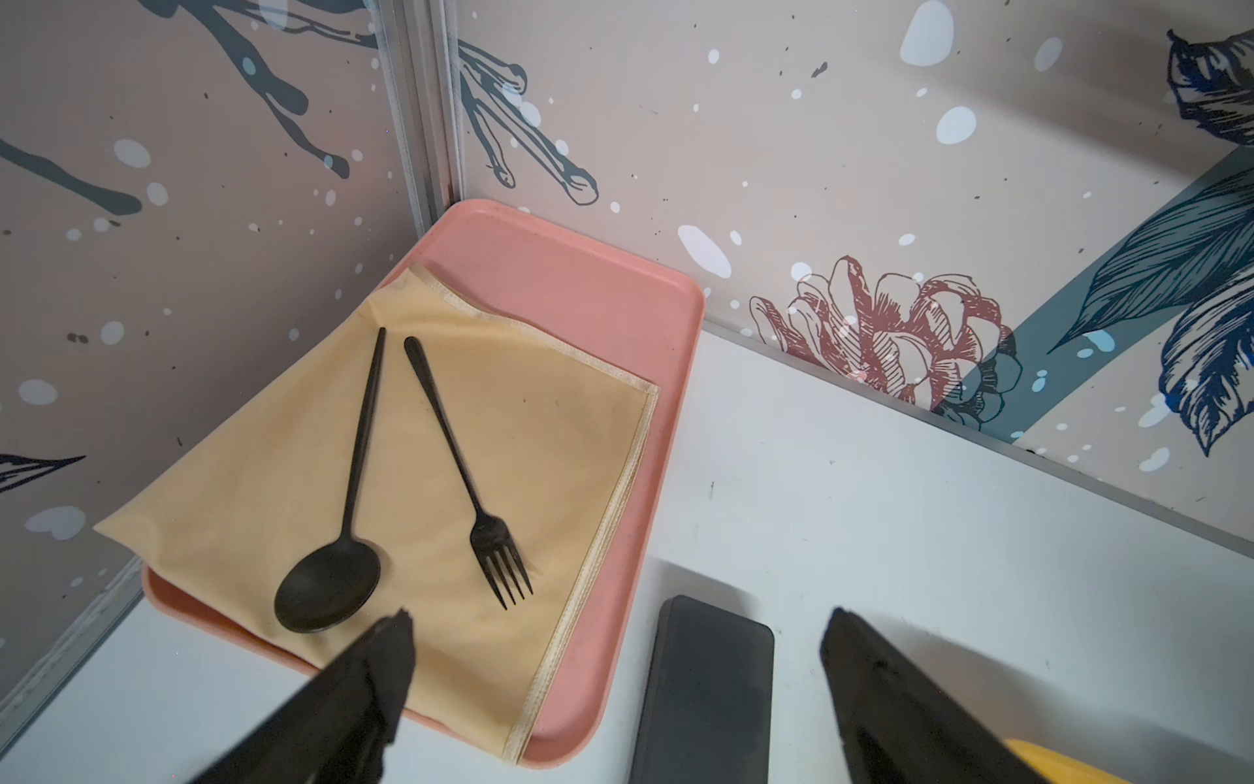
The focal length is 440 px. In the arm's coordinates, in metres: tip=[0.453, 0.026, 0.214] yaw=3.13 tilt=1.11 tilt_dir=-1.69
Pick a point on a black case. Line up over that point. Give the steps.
Black case: at (705, 686)
Going straight down, the gripper lands at: (550, 690)
Offset right in the image ≈ 0.086 m
Offset up in the image ≈ 0.001 m
Image right, in the arm's axes = (cos(yaw), sin(yaw)) = (cos(3.13), sin(3.13)) = (-1.000, 0.012)
Image up, in the arm's axes = (-sin(yaw), cos(yaw)) = (-0.012, -1.000)
Move = offset right × image right + offset up × image up = 0.086 × (-1.000, 0.012) + 0.001 × (-0.012, -1.000) = (-0.086, 0.000) m
Target = tip + move = (0.453, 0.026) + (-0.086, 0.000) = (0.367, 0.026) m
Length of the move = √((-0.086)² + 0.000²) = 0.086 m
Lined up before the move (within 0.02 m)? 0.086 ≥ 0.02, so no
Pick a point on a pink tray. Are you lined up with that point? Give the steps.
Pink tray: at (596, 286)
Going straight down, the gripper lands at: (550, 690)
Offset right in the image ≈ 0.017 m
Offset up in the image ≈ 0.310 m
Image right, in the arm's axes = (cos(yaw), sin(yaw)) = (cos(3.13), sin(3.13)) = (-1.000, 0.012)
Image up, in the arm's axes = (-sin(yaw), cos(yaw)) = (-0.012, -1.000)
Move = offset right × image right + offset up × image up = 0.017 × (-1.000, 0.012) + 0.310 × (-0.012, -1.000) = (-0.021, -0.310) m
Target = tip + move = (0.453, 0.026) + (-0.021, -0.310) = (0.432, -0.284) m
Length of the move = √((-0.021)² + (-0.310)²) = 0.311 m
Lined up (within 0.02 m)? 0.311 ≥ 0.02, so no
